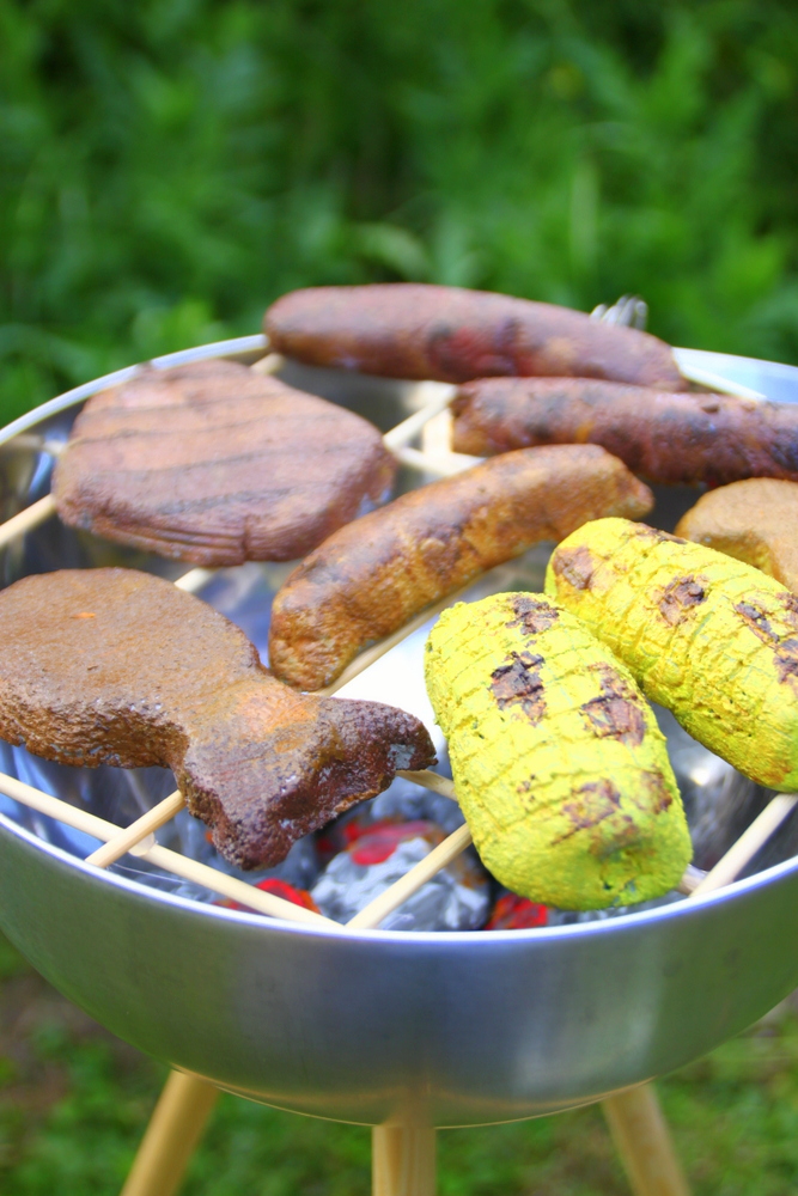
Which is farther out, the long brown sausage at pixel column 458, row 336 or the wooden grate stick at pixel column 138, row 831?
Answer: The long brown sausage
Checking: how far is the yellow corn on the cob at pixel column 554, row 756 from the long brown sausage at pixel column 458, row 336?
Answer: 0.195 metres
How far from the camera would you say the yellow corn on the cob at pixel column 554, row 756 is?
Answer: 0.337 metres
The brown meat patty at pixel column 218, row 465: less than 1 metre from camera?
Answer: Yes
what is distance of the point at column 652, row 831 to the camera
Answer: 0.330 metres
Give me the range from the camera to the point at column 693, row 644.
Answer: 0.369 metres
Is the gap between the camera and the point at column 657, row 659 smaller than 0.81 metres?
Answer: Yes
